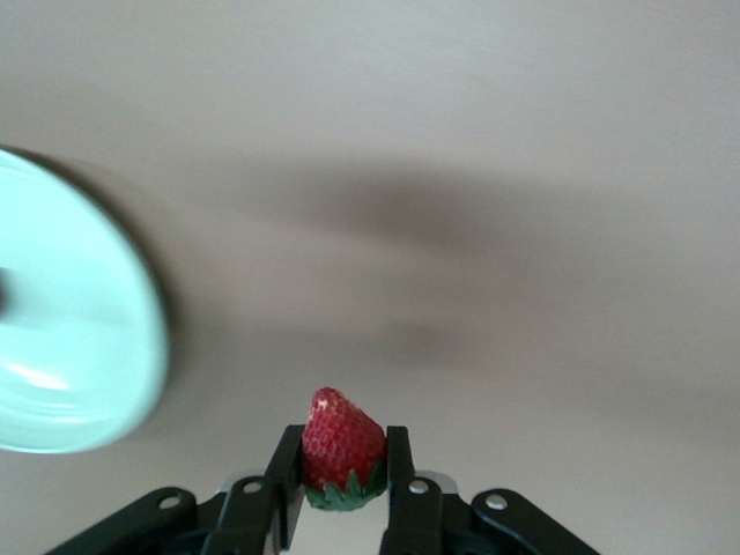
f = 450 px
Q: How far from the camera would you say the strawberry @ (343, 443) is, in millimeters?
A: 138 millimeters, roughly.
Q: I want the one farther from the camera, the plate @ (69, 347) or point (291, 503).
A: I'd go with the plate @ (69, 347).
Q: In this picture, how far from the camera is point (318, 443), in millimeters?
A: 140 millimeters.
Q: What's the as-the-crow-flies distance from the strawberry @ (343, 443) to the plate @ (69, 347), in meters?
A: Approximately 0.236 meters.
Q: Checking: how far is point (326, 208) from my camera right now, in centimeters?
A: Its depth is about 24.5 centimeters.
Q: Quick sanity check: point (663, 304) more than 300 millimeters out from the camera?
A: No.
